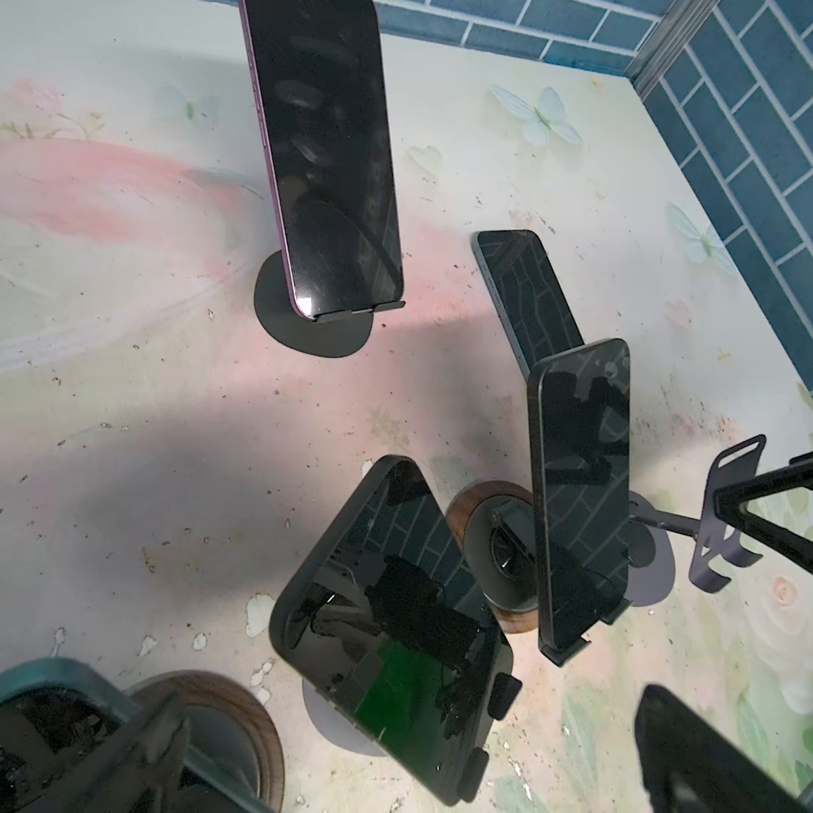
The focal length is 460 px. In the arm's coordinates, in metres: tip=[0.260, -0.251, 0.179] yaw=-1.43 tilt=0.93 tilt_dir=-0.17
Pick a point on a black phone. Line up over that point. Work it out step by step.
Black phone: at (576, 379)
Spot straight below the gripper: (337, 692)
Gap right in the picture ≈ 0.106 m
Gap up in the picture ≈ 0.119 m
Picture right, in the arm's axes = (cos(yaw), sin(yaw)) = (cos(-1.43), sin(-1.43)) = (0.140, -0.990)
Picture up, in the arm's axes = (-sin(yaw), cos(yaw)) = (0.990, 0.140)
Move = gap right * picture right + gap up * picture up = 0.106 * (0.140, -0.990) + 0.119 * (0.990, 0.140) = (0.133, -0.088) m
Goal = tip + move = (0.260, -0.251) + (0.133, -0.088) = (0.393, -0.339) m
Distance to move = sqrt(0.133^2 + (-0.088)^2) = 0.159 m
Lined up before moving (within 0.02 m)? 0.159 >= 0.02, so no
